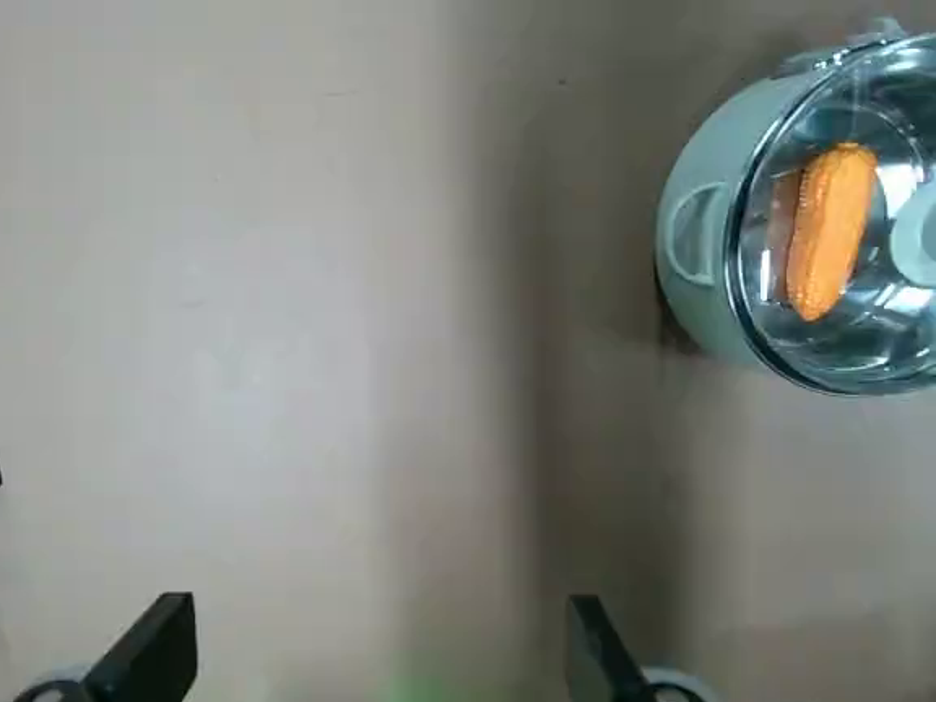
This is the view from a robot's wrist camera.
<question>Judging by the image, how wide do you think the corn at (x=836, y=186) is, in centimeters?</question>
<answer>The physical width of the corn at (x=836, y=186) comes out to 4.9 cm.</answer>
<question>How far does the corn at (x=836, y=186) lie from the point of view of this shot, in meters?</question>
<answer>The depth of the corn at (x=836, y=186) is 0.478 m.</answer>
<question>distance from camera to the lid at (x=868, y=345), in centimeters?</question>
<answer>The distance between the lens and the lid at (x=868, y=345) is 48.4 cm.</answer>
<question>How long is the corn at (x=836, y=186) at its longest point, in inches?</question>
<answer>The actual length of the corn at (x=836, y=186) is close to 5.3 in.</answer>
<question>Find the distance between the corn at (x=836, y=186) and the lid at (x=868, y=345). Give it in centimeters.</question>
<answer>The lid at (x=868, y=345) lies at a distance from the corn at (x=836, y=186) of about 12.5 cm.</answer>
